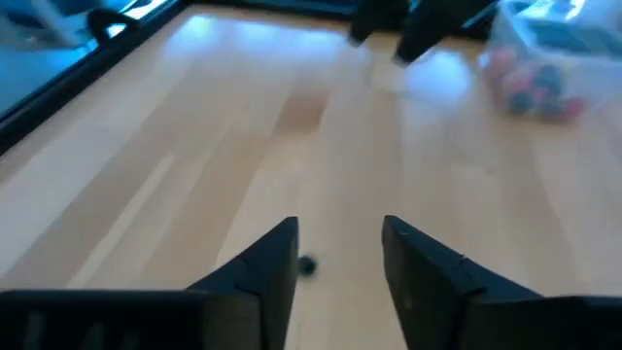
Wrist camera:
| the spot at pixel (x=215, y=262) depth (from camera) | 9 in. |
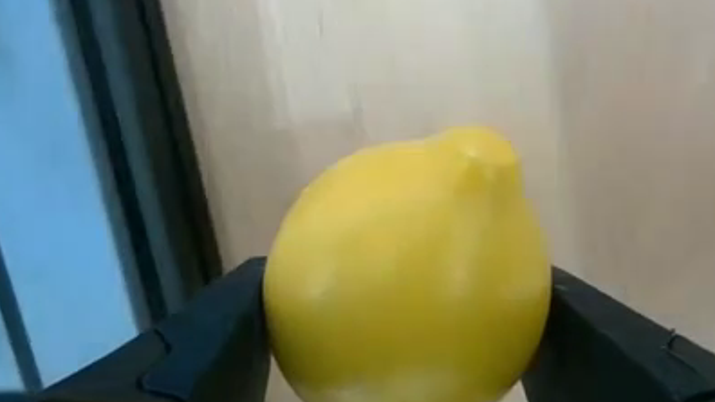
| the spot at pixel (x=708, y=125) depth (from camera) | 4 in. |
